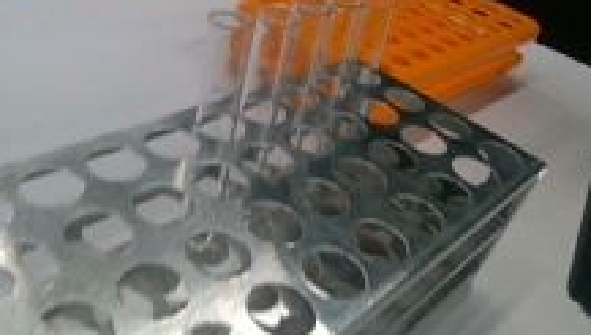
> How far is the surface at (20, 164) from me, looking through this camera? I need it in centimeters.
17.0 cm
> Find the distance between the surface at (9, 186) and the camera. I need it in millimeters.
160 mm
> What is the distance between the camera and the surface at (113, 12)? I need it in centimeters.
43.7 cm
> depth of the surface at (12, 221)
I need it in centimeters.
14.9 cm
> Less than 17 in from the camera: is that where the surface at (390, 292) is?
Yes
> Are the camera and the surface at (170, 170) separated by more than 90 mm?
Yes
